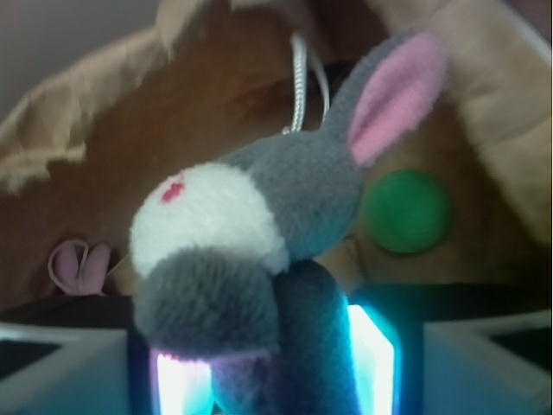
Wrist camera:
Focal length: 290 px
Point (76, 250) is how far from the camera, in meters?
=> 0.158 m
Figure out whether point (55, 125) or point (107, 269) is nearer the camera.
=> point (55, 125)
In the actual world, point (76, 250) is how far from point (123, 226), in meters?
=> 0.028 m
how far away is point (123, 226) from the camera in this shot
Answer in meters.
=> 0.169 m
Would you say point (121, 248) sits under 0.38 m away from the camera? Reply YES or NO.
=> YES
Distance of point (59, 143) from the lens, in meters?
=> 0.092 m
